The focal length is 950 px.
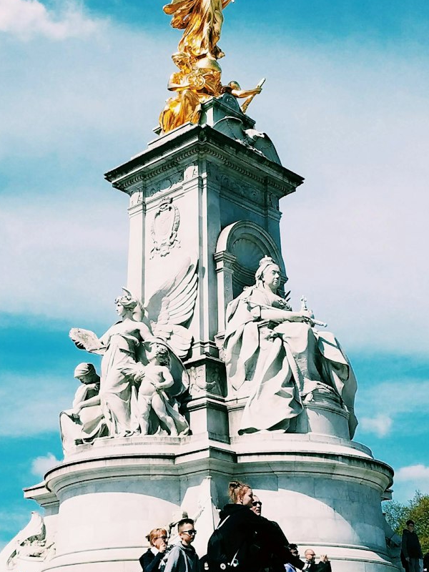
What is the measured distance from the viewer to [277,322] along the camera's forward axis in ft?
64.4

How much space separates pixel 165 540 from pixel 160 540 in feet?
0.69

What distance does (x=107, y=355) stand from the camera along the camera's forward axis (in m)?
19.9

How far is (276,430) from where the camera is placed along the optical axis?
1839cm

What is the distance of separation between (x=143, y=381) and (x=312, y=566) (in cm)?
648

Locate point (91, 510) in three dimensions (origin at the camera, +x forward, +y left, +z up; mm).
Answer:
(17909, 2326, -4223)

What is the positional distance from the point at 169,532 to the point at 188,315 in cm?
804

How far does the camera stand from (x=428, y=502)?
56564 millimetres

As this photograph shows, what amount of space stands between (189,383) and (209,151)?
5.75 meters

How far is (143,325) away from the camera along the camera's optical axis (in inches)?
798

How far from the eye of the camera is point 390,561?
18.0 meters

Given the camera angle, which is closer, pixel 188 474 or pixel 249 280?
pixel 188 474

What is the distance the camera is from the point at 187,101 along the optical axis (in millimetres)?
23636

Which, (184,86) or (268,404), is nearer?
(268,404)

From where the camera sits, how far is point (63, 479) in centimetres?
1861

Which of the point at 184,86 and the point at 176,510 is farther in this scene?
the point at 184,86

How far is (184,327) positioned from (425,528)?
38.3 metres

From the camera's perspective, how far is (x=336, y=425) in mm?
19029

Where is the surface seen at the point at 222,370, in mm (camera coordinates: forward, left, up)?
(19850, -171, -1771)

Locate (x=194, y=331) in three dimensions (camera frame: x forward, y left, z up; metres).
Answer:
(20.65, 0.43, -0.99)

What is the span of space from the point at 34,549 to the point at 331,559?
7.03 meters
